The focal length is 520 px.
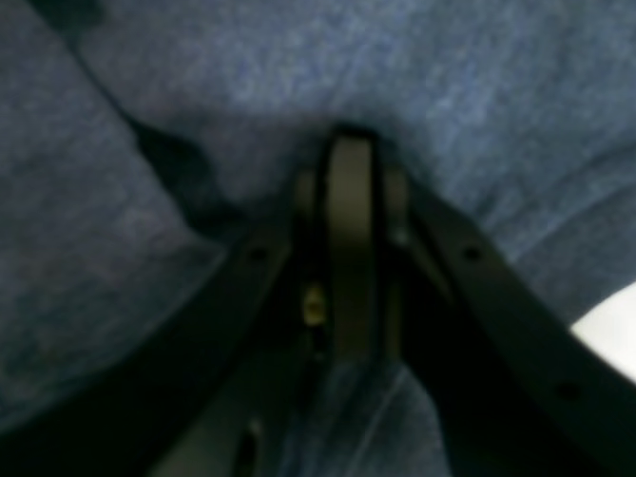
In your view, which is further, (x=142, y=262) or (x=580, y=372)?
(x=142, y=262)

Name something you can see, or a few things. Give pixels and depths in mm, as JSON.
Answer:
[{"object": "sleeve", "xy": [429, 71], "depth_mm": 101}]

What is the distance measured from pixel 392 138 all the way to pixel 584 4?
0.175 feet

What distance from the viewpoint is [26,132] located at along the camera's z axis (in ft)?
0.326

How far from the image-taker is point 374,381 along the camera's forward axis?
112mm

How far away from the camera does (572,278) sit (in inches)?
4.68

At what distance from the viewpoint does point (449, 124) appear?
0.105 meters

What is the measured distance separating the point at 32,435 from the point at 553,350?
5.7 centimetres

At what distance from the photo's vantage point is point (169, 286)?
109 mm

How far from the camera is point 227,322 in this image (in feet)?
0.230

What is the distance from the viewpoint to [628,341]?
141 mm

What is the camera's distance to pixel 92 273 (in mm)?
107

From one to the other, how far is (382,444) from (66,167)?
8.3 centimetres

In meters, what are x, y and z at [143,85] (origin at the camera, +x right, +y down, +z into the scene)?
(-0.032, -0.029, 0.099)

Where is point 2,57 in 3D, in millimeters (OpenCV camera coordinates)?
(-56, -32, 96)

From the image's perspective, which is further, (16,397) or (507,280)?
(16,397)

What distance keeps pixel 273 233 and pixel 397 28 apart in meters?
0.046

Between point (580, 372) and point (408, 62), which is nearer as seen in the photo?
point (580, 372)
